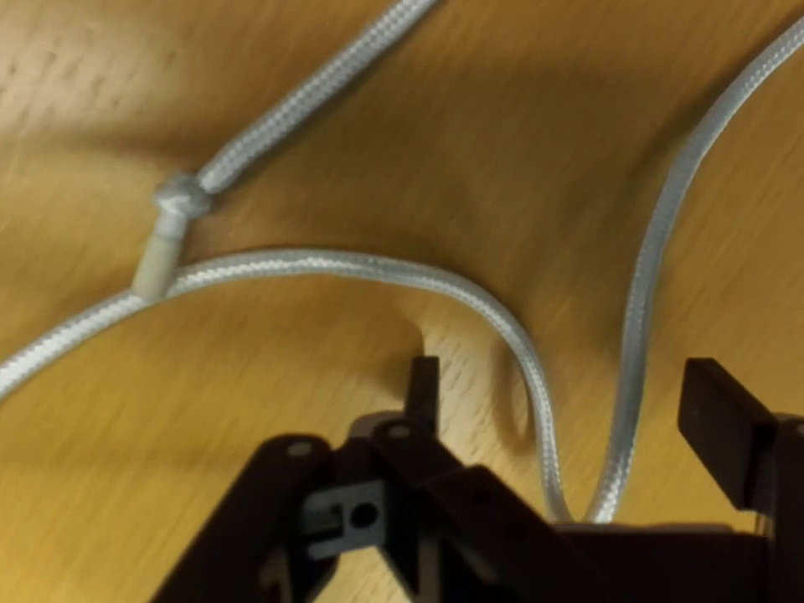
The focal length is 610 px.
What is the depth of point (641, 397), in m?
0.18
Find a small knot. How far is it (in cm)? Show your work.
Pixel: (182, 199)
Edge pixels: (165, 213), (200, 186)
Size in the image = sqrt((200 - 165)**2 + (213 - 186)**2) = 44 px
Physical size ~ 1.0 cm
Depth = focal length * physical size / size in the image = 610 * 1.0 / 44 = 13.9 cm
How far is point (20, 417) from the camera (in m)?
0.15
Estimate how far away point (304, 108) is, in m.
0.15
